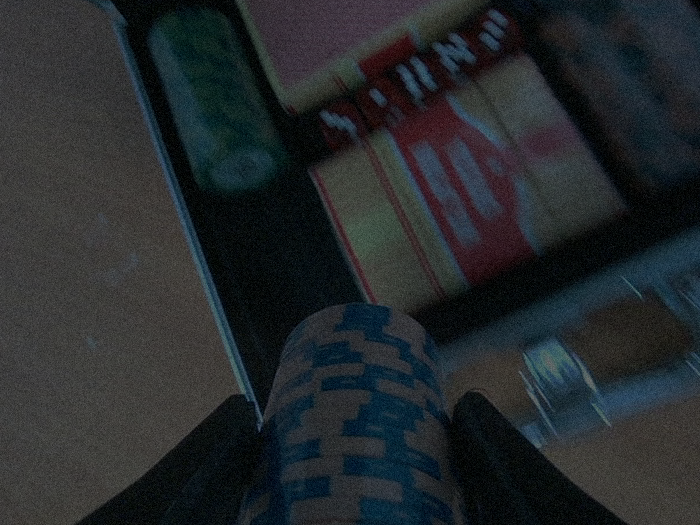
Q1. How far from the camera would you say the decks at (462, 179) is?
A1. 16.1cm

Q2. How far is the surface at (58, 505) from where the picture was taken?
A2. 22.4cm

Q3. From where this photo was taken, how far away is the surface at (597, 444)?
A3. 16.2cm

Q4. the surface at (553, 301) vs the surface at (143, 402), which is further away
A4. the surface at (143, 402)

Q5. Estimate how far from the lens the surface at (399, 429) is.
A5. 7.7cm

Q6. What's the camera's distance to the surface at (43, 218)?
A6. 25.3cm

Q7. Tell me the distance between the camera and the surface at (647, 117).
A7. 13.7cm

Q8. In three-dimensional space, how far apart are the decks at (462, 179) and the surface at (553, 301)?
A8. 5.2cm

